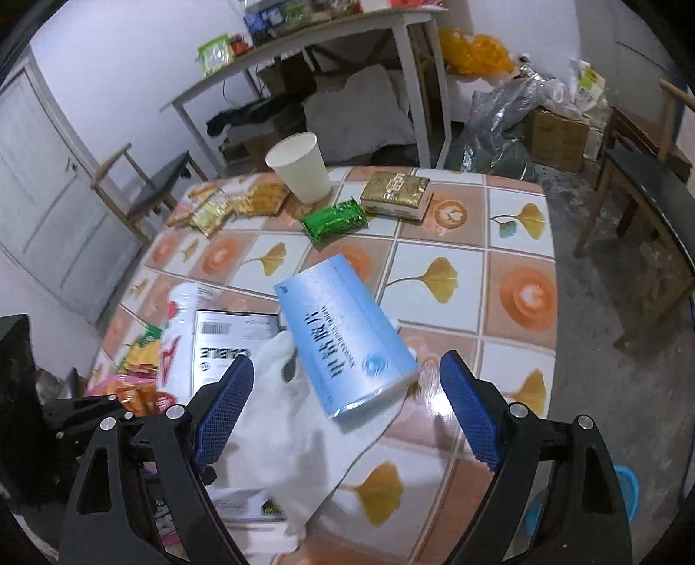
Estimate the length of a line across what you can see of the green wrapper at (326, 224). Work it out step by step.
Physical size: about 7.5 cm
Edge pixels: (304, 232), (364, 211)
Apparent size = sqrt((364 - 304)^2 + (232 - 211)^2) = 64 px
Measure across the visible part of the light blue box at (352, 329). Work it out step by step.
Physical size: about 7.1 cm
Edge pixels: (299, 359), (383, 313)
Apparent size = sqrt((383 - 299)^2 + (359 - 313)^2) = 96 px
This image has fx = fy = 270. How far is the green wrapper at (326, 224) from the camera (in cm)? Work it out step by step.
Depth = focal length * physical size / apparent size = 270 * 7.5 / 64 = 31.6 cm
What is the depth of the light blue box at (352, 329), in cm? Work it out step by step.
Depth = focal length * physical size / apparent size = 270 * 7.1 / 96 = 20.0 cm
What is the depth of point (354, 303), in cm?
20.9
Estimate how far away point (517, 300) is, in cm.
20.8
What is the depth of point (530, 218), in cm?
24.6
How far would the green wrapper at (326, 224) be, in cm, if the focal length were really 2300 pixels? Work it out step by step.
Depth = focal length * physical size / apparent size = 2300 * 7.5 / 64 = 269.5 cm
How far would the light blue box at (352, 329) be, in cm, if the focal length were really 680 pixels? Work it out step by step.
Depth = focal length * physical size / apparent size = 680 * 7.1 / 96 = 50.3 cm
